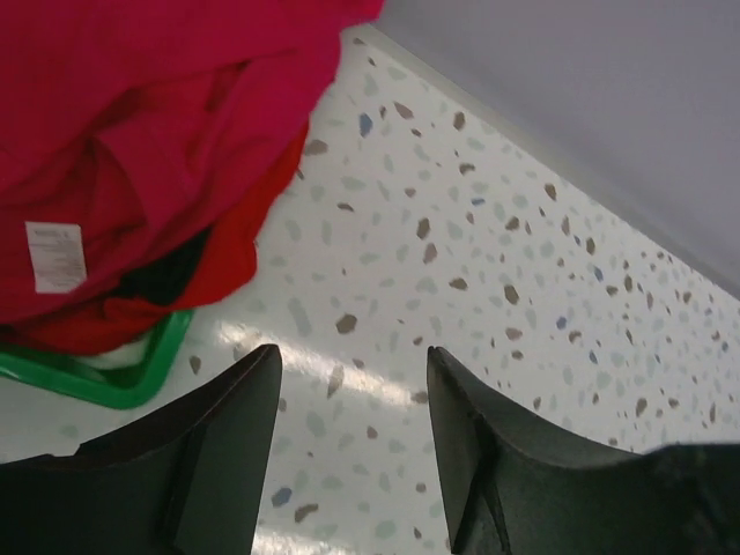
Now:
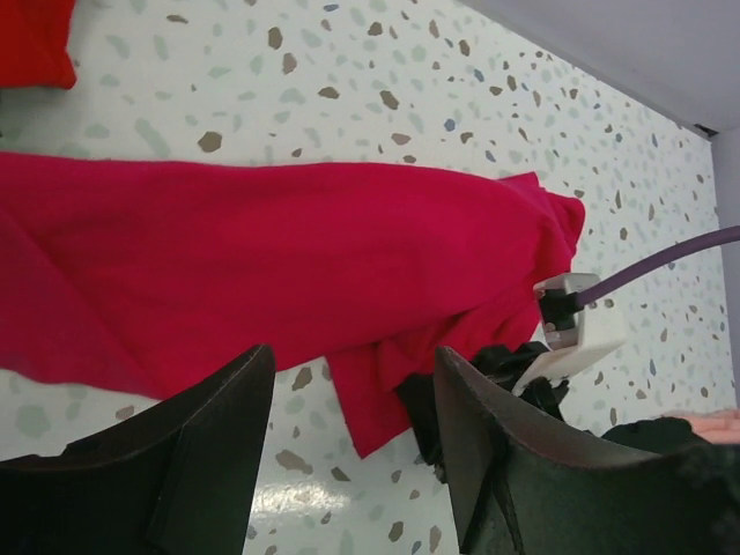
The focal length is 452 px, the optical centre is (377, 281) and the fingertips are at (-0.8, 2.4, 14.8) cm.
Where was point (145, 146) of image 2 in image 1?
[291, 323]
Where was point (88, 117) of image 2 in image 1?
[252, 293]
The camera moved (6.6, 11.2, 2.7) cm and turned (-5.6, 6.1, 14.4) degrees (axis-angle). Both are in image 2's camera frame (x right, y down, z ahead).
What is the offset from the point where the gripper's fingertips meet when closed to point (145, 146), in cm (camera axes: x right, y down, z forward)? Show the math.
Same point in image 1: (291, 323)
Lens distortion: small
With the camera's turn undone = (291, 323) rotated by (5.6, -6.1, -14.4) degrees = (249, 306)
Disparity in y = 306 - 146 = 160 px
Pixels from centre = 306 - 281 = 25 px
Depth = (focal length × move down - pixels from centre × move ahead) / disparity = (452 × 11.2 - 25 × 2.7) / 160 = (5062.4 - 67.5) / 160 = 4994.9 / 160 = 31.2 cm
Right of the camera ≈ -16.2 cm
Down from the camera ≈ -9.4 cm
Offset = (right, down, depth) - fingertips = (-16.2, -9.4, 31.2) - (-0.8, 2.4, 14.8) = (-15.4, -11.8, 16.4) cm
Would closing now pinch that exact spot? no
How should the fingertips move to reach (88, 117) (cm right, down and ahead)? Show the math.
Same point in image 1: (252, 293)
Lens distortion: small
With the camera's turn undone = (252, 293) rotated by (5.6, -6.1, -14.4) degrees = (201, 287)
Disparity in y = 287 - 117 = 170 px
Pixels from centre = 287 - 281 = 6 px
Depth = (focal length × move down - pixels from centre × move ahead) / disparity = (452 × 11.2 - 6 × 2.7) / 170 = (5062.4 - 16.2) / 170 = 5046.2 / 170 = 29.7 cm
Right of the camera ≈ -19.3 cm
Down from the camera ≈ -10.9 cm
Offset = (right, down, depth) - fingertips = (-19.3, -10.9, 29.7) - (-0.8, 2.4, 14.8) = (-18.5, -13.3, 14.9) cm
Would closing now pinch that exact spot? no
